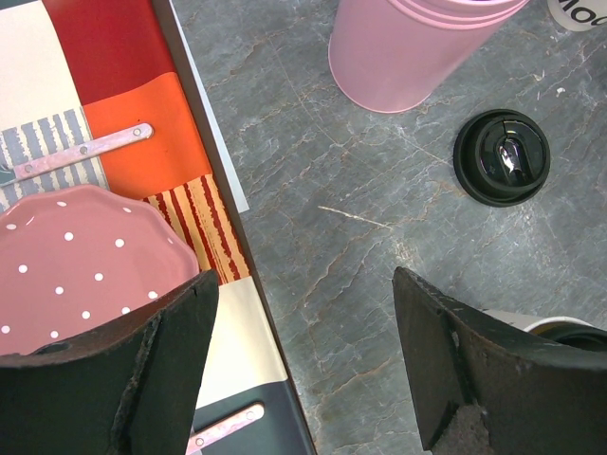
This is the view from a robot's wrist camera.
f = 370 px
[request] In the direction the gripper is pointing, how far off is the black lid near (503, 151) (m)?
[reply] 0.177 meters
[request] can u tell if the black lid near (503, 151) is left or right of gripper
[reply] right
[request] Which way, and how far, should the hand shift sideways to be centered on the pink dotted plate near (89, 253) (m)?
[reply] left by 0.178 meters
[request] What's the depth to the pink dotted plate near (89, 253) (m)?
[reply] 0.303 meters
